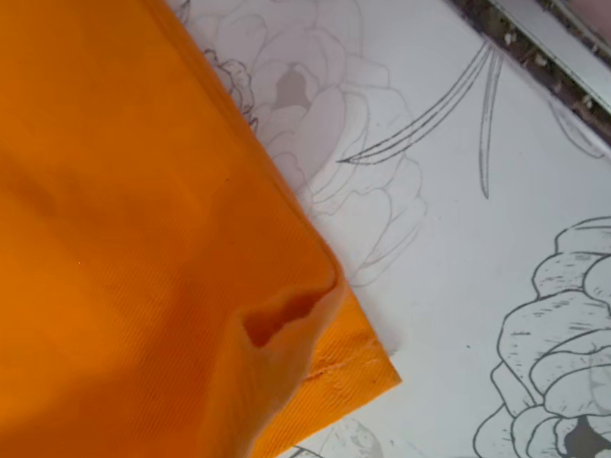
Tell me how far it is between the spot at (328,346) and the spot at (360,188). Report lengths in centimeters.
About 5.2 cm

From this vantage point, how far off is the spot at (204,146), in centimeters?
About 16.1 cm

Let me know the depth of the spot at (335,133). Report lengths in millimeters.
About 168 mm

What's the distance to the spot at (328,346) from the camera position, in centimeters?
About 16.9 cm

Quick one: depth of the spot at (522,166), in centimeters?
About 17.3 cm

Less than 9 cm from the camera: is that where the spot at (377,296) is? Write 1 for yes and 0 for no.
0

